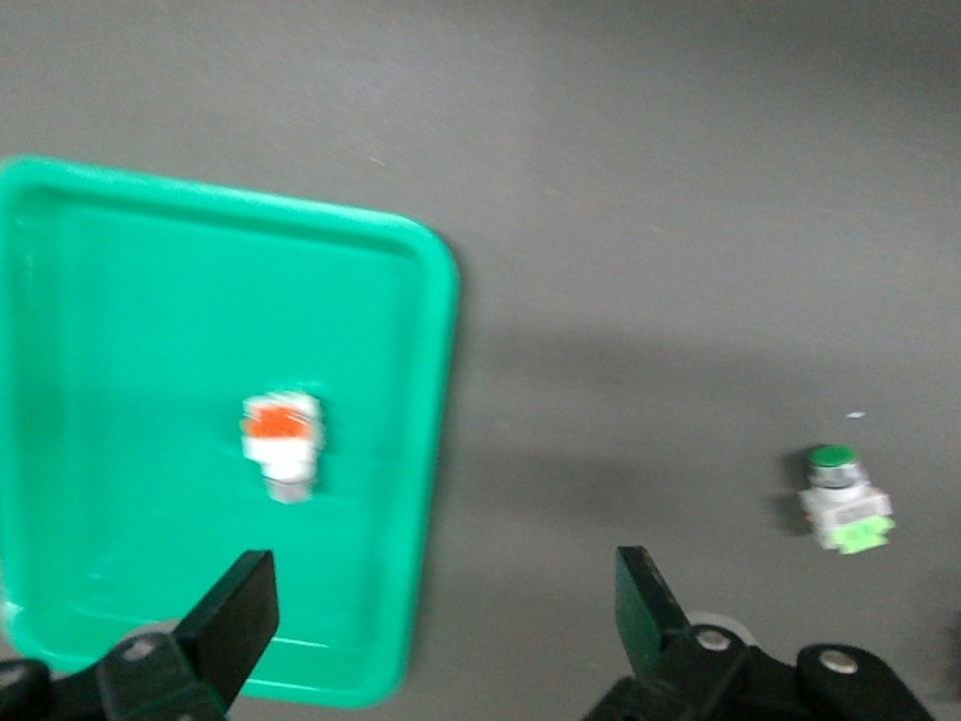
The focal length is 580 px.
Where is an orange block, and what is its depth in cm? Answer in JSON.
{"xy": [283, 439], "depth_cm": 34.3}
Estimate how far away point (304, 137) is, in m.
0.329
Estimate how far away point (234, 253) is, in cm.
34.4
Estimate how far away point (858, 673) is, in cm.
9.3
